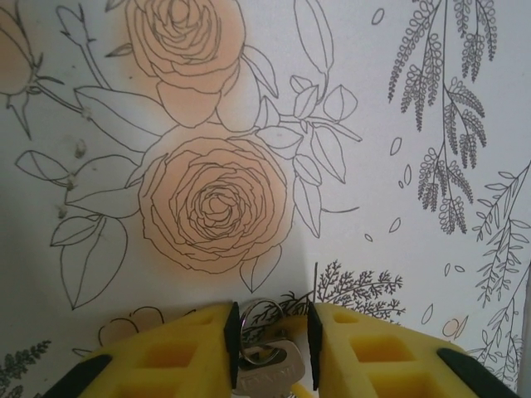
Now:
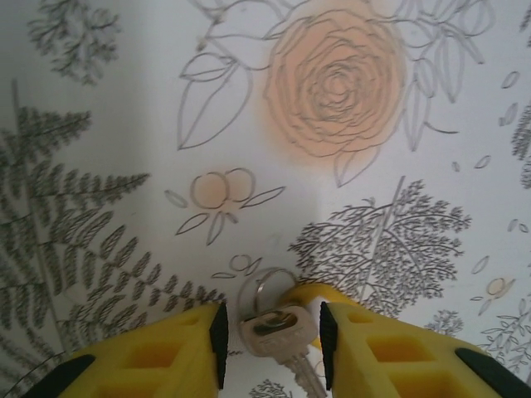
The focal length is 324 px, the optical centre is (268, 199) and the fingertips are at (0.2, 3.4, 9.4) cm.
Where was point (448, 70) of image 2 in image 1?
[328, 157]
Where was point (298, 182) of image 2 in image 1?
[208, 301]
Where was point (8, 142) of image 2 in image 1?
out of view
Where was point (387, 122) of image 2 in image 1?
[281, 221]
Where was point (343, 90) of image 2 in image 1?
[225, 207]
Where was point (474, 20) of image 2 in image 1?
[339, 105]
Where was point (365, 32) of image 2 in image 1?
[228, 150]
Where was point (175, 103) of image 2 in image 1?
[54, 270]
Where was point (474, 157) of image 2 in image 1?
[385, 224]
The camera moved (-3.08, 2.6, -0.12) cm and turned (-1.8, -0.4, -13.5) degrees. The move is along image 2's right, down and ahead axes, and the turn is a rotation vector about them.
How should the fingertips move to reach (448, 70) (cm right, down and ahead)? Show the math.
Same point in image 1: (328, 157)
Lens distortion: small
With the camera's turn undone = (328, 157) rotated by (1.8, 0.4, 13.5) degrees = (340, 162)
Disparity in x = 340 − 448 = -108 px
Pixels from centre = 340 − 268 = 72 px
Depth = (focal length × move right − pixels from centre × move ahead) / disparity = (324 × (-3.08) − 72 × (-0.12)) / (-108) = (-997.92 − (-8.64)) / (-108) = -989.28 / (-108) = 9.2 cm
Right of the camera = (x − centre x) × depth / focal length = (448 − 268) × 9.2 / 324 = 5.1 cm
Down from the camera = (y − centre y) × depth / focal length = (70 − 199) × 9.2 / 324 = -3.7 cm
Offset = (right, down, depth) − fingertips = (5.1, -3.7, 9.2) − (0.2, 3.4, 9.4) = (4.9, -7.1, -0.2) cm
Would closing now pinch that exact spot? no
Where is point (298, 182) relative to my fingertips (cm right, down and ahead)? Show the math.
Same point in image 1: (208, 301)
Lens distortion: small
With the camera's turn undone = (208, 301) rotated by (1.8, 0.4, 13.5) degrees = (190, 274)
Disparity in x = 190 − 298 = -108 px
Pixels from centre = 190 − 268 = -78 px
Depth = (focal length × move right − pixels from centre × move ahead) / disparity = (324 × (-3.08) − (-78) × (-0.12)) / (-108) = (-997.92 − 9.36) / (-108) = -1007.28 / (-108) = 9.3 cm
Right of the camera = (x − centre x) × depth / focal length = (298 − 268) × 9.3 / 324 = 0.9 cm
Down from the camera = (y − centre y) × depth / focal length = (182 − 199) × 9.3 / 324 = -0.5 cm
Offset = (right, down, depth) − fingertips = (0.9, -0.5, 9.3) − (0.2, 3.4, 9.4) = (0.7, -3.9, -0.1) cm
Would closing now pinch that exact spot? no
